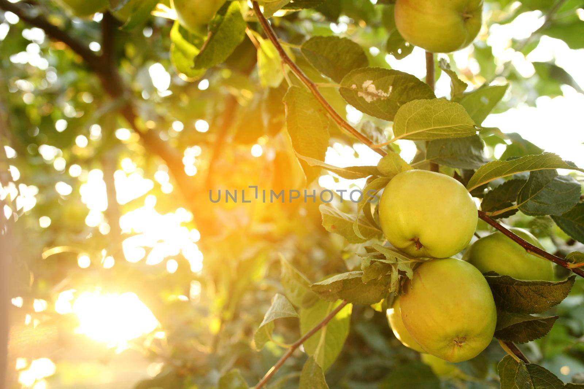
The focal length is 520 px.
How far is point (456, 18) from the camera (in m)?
0.431
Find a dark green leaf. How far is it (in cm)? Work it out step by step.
Pixel: (528, 294)
Endpoints: (493, 294), (568, 292)
Size in the image = sqrt((568 - 493)^2 + (294 - 292)^2) = 75 px
Physical size ≈ 5.0 cm
Distance from the camera = focal length * physical size / size in the image = 520 * 5.0 / 75 = 34.7 cm
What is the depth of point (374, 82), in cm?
40.5
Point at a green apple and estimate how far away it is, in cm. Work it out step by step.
Pixel: (448, 309)
Endpoints: (427, 261), (471, 357)
Size in the image = sqrt((471 - 427)^2 + (357 - 261)^2) = 106 px
Physical size ≈ 7.2 cm
Distance from the camera = focal length * physical size / size in the image = 520 * 7.2 / 106 = 35.3 cm
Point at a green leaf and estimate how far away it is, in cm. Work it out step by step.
Pixel: (306, 127)
Endpoints: (298, 86), (317, 176)
Size in the image = sqrt((317 - 298)^2 + (176 - 86)^2) = 92 px
Physical size ≈ 7.3 cm
Distance from the camera = focal length * physical size / size in the image = 520 * 7.3 / 92 = 41.3 cm
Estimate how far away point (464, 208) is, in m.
0.350
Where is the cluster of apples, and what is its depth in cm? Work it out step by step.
Pixel: (447, 280)
Endpoints: (425, 171), (472, 357)
Size in the image = sqrt((472 - 425)^2 + (357 - 171)^2) = 192 px
Physical size ≈ 13.1 cm
Distance from the camera = focal length * physical size / size in the image = 520 * 13.1 / 192 = 35.5 cm
